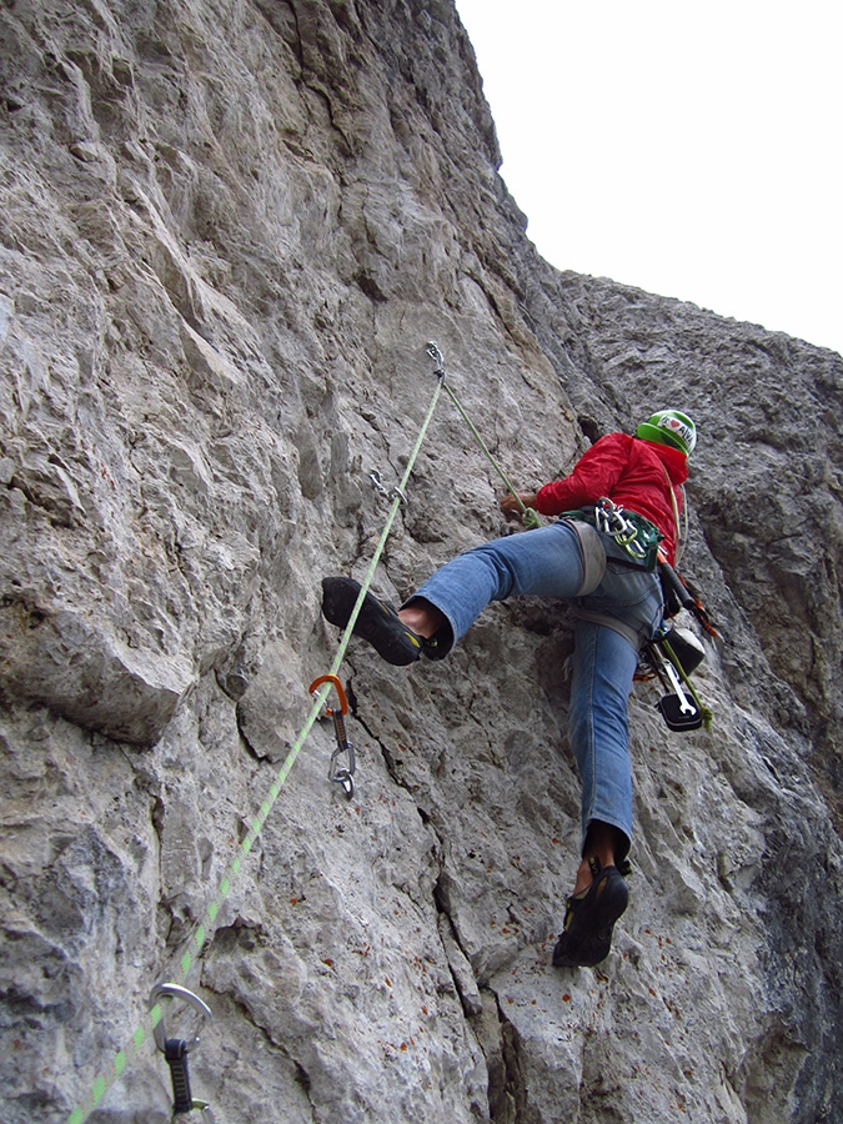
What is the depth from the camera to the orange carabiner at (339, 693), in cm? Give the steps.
Edge pixels: (309, 685), (347, 711)
Real span across the view ≈ 13.8 cm
Span in pixels = √((347 - 309)² + (711 - 685)²) = 46 px
Focal length ≈ 860 px
Depth = focal length · real span / span in pixels = 860 · 13.8 / 46 = 258.0 cm
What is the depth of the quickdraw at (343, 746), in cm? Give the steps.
Edge pixels: (323, 674), (351, 799)
Real span across the view ≈ 40.0 cm
Span in pixels = √((351 - 323)² + (799 - 674)²) = 128 px
Depth = focal length · real span / span in pixels = 860 · 40.0 / 128 = 268.8 cm
